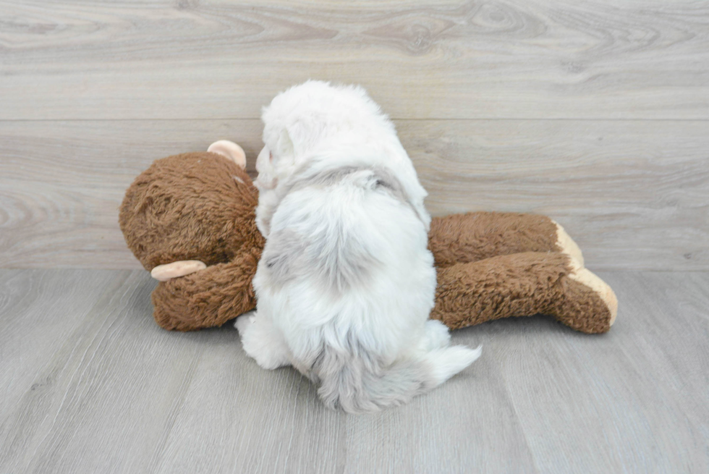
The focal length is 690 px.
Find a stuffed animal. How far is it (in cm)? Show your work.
Position in the image: (228, 252)
Edges: (119, 220), (608, 285)
Size in the image = √((608 - 119)² + (285 - 220)²) = 493 px
Actual size ≈ 47.5 cm
Depth = focal length · actual size / size in the image = 690 · 47.5 / 493 = 66.5 cm
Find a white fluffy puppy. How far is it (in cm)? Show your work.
Position in the image: (346, 255)
Edges: (311, 81), (375, 408)
Size in the image = √((375 - 311)² + (408 - 81)²) = 333 px
Actual size ≈ 27.9 cm
Depth = focal length · actual size / size in the image = 690 · 27.9 / 333 = 57.8 cm
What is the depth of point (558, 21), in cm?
67.4
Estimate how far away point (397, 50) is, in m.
0.685
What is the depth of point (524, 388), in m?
0.615
